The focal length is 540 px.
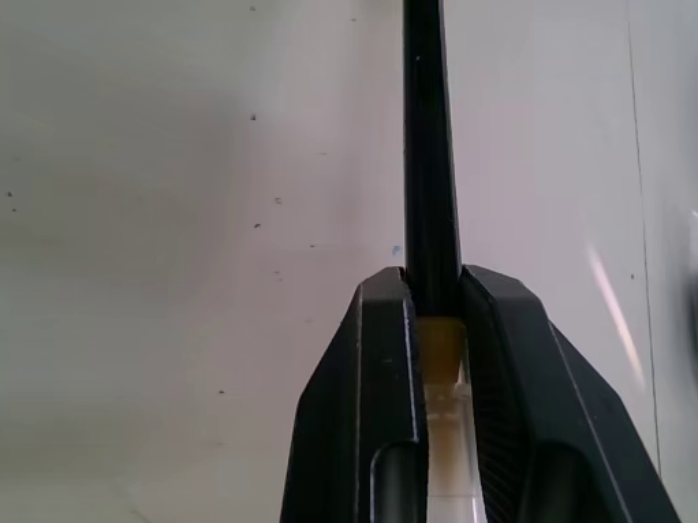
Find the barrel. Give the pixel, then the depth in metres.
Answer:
[426, 139], 0.103 metres

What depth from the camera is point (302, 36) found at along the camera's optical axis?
0.162 metres

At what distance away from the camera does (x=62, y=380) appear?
0.105 metres

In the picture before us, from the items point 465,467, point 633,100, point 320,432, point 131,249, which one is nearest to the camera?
point 320,432

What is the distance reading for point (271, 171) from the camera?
0.147 metres

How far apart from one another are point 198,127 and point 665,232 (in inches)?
12.76

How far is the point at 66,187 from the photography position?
11.2 centimetres

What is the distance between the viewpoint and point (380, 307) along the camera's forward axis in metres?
0.078

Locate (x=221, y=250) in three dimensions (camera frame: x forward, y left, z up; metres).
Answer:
(0.133, 0.031, 0.003)

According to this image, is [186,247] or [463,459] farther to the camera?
[186,247]

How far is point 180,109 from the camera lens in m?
0.132

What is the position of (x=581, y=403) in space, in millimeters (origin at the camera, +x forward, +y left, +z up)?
(63, -27, -17)

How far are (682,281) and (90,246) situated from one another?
0.369 meters

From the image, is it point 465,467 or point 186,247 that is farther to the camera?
point 186,247

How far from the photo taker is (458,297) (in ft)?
0.306

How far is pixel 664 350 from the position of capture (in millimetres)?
319

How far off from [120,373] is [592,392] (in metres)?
0.091
